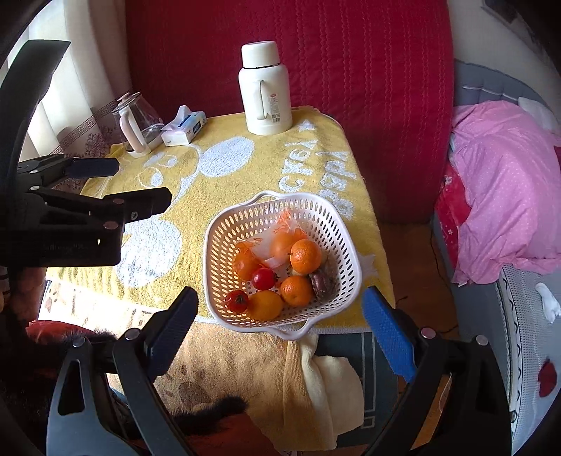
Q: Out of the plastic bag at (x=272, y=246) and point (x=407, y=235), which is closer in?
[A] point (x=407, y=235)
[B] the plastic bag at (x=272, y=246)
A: B
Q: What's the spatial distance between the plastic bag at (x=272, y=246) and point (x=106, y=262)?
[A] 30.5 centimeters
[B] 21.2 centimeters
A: B
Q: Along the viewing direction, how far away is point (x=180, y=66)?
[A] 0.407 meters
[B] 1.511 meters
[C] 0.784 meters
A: C
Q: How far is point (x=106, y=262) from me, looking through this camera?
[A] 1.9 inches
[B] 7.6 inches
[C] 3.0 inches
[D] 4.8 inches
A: C
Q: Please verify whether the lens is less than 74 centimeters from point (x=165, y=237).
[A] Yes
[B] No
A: A
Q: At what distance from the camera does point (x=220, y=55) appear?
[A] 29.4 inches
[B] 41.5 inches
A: A
